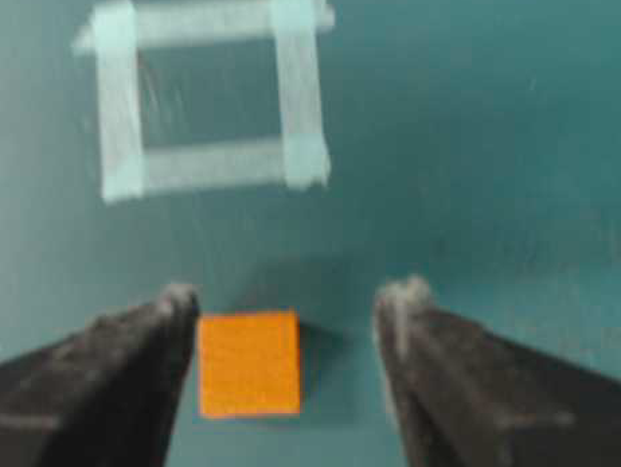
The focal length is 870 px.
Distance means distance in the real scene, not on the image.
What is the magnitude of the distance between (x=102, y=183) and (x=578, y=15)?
0.485 ft

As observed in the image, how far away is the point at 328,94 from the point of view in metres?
0.257

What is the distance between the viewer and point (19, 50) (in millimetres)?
260

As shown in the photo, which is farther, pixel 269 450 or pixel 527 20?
pixel 527 20

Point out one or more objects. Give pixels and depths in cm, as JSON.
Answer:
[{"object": "block", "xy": [250, 364], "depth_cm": 21.2}]

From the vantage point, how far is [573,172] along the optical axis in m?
0.251

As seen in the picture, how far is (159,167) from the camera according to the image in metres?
0.252

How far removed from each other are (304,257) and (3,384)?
0.151m

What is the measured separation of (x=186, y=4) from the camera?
0.263 m

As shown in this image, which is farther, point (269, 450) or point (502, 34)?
point (502, 34)

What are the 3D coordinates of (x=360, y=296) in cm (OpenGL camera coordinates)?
(1.4, -1.8, -24.3)

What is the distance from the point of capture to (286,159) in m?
0.252

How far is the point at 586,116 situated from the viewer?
255 mm

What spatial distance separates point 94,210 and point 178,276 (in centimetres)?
3.1

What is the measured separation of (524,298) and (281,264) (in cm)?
6.8

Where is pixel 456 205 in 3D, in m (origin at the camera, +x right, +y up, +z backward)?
(0.041, 0.008, -0.249)

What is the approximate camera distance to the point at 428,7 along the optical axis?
263 millimetres
